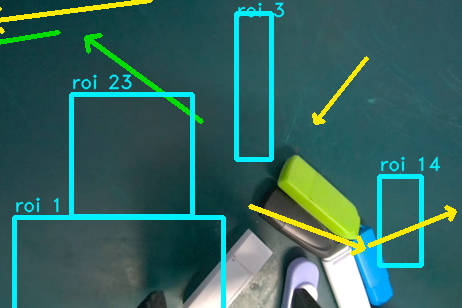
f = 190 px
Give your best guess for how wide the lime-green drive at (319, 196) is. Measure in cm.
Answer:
About 2.0 centimetres, judging by the image.
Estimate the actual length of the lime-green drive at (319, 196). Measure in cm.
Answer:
That's around 5.7 centimetres.
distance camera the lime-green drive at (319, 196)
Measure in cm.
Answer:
It's 10.2 centimetres away.
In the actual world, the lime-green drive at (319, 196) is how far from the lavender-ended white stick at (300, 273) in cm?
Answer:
Roughly 4.4 centimetres in a straight line.
